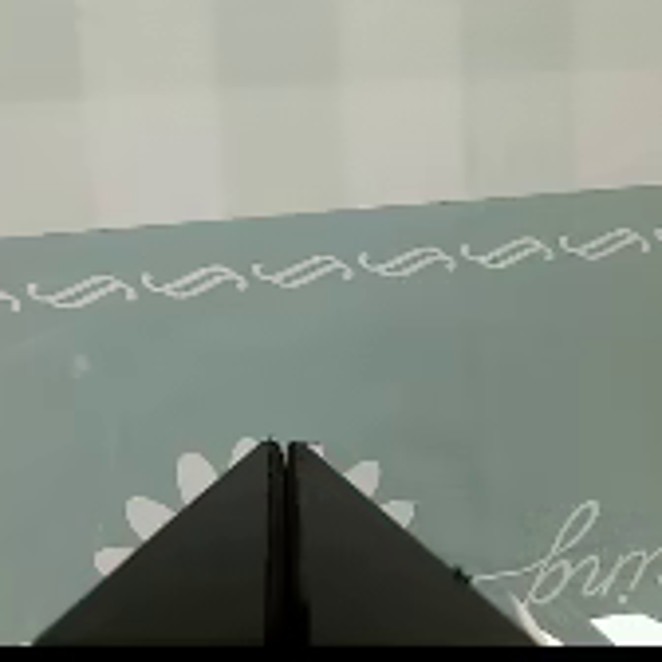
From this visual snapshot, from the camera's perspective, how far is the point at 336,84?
0.299 meters

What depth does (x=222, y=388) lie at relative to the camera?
0.307m

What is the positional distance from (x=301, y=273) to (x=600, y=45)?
0.411ft

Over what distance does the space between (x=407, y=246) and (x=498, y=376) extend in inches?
2.23

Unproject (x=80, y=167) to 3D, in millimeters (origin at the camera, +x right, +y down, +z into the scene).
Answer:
(-76, -50, 285)

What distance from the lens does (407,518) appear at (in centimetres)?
33.1

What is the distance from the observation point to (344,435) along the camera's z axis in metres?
0.320

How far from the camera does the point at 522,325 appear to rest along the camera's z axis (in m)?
0.329

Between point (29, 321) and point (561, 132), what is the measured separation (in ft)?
0.603

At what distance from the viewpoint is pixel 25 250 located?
28.5 centimetres

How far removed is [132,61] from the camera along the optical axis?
0.282m

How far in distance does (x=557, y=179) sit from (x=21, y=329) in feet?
0.597

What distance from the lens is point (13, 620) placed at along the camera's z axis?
304 mm

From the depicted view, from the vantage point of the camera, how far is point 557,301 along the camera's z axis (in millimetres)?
330

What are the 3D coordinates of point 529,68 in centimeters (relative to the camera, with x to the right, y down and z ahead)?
(6.5, -8.6, 31.3)

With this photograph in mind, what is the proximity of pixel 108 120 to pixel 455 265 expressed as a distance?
122mm

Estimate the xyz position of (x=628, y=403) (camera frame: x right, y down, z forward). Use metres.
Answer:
(0.107, 0.026, 0.343)

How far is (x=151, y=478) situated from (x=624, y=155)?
0.632 ft
